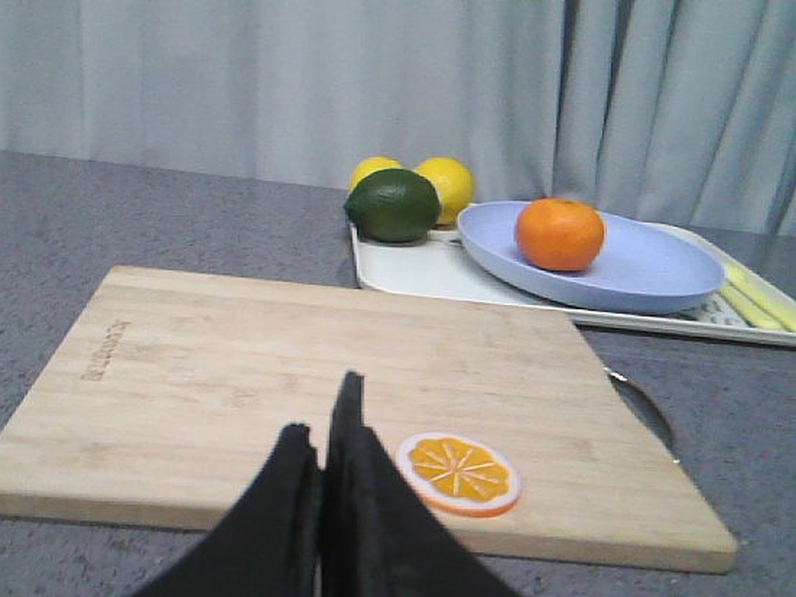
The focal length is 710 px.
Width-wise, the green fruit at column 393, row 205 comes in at 8.6cm.
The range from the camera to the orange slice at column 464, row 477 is 32.6cm.
